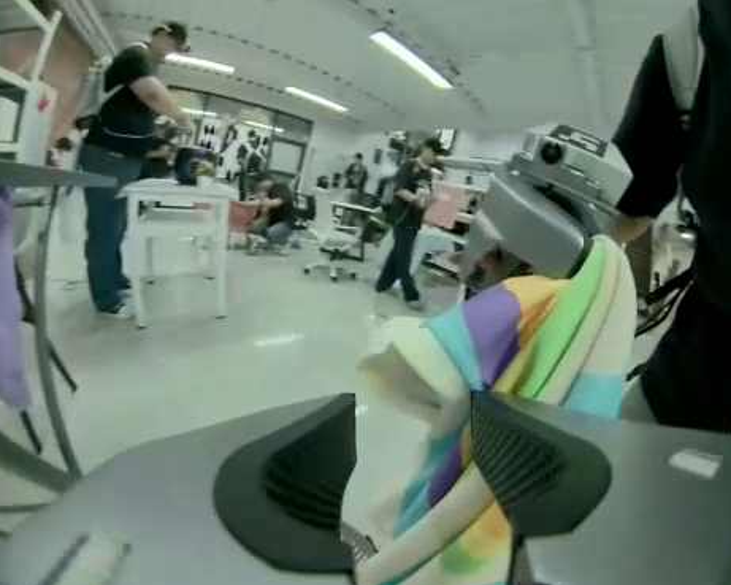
Checking: how far is the surface at (368, 97) from my camera right now? Roughly is fine. Say it as you would aloud.

Three hundred eighty-three centimetres

between the surface at (336, 379) and the surface at (348, 322) which is further from camera

The surface at (348, 322)

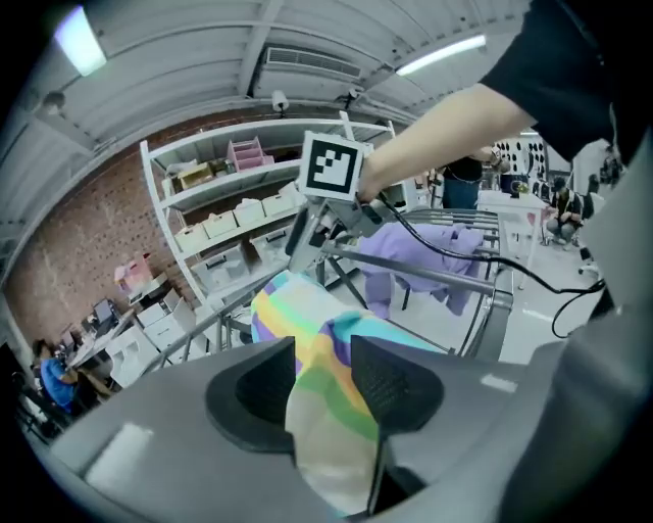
Checking: how far is the surface at (273, 258) from my camera right now? Roughly is fine. Say it as you would aloud.

One hundred thirty-one centimetres

between the surface at (245, 319) and the surface at (250, 271) which is further from camera

The surface at (250, 271)

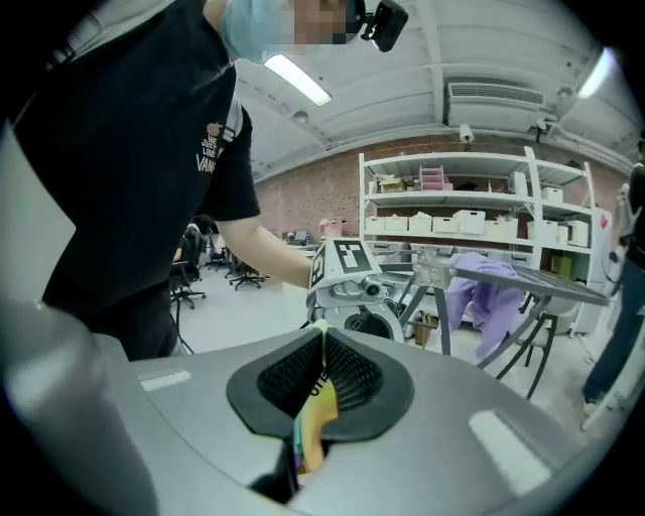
Checking: how far is the surface at (340, 212) from my camera right now? Roughly is fine. Say it as you would aloud.

Two hundred sixty-four centimetres

between the surface at (346, 265) and the surface at (449, 141) which is further from camera

The surface at (449, 141)

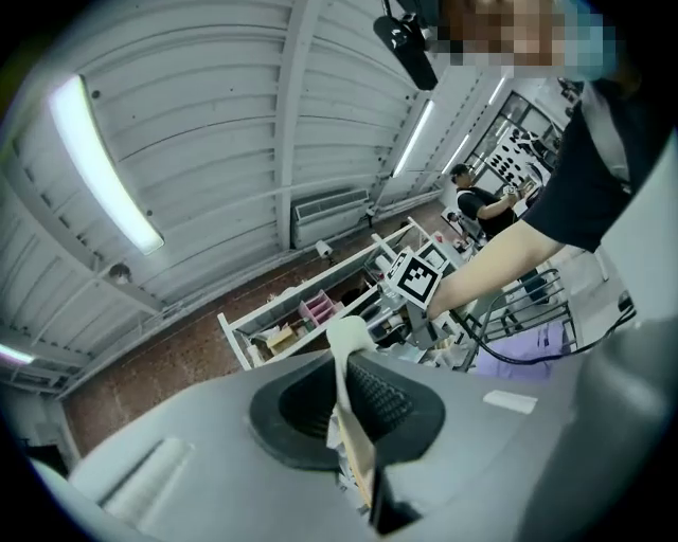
Checking: how far is the surface at (350, 133) from my camera right now? Roughly is fine. Say it as you would aloud.

One hundred fifty-two centimetres

between the marker cube at (421, 278) and the surface at (448, 259) which is further from camera

The surface at (448, 259)

